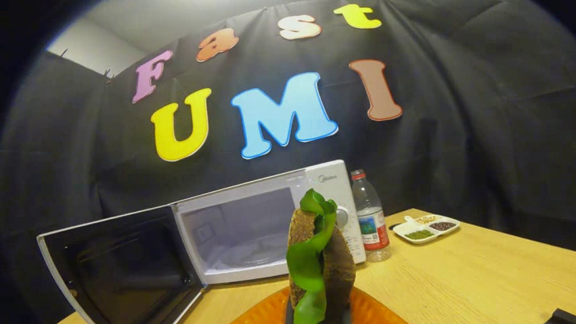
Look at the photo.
In the depth comparison of the white divided dish at 426,228 and the orange plate at 376,318, the closer one is the orange plate.
In the depth comparison of pixel 401,160 and pixel 346,181, the closer one is pixel 346,181.
In the depth comparison of pixel 442,286 and pixel 236,110, the closer one is pixel 442,286.
In the depth comparison of pixel 147,239 and pixel 179,224, the closer one is pixel 147,239.
Looking through the camera, pixel 187,201 is about 43.4 cm away.
The white divided dish at 426,228 and the orange plate at 376,318 sit about 48.0 cm from each other.
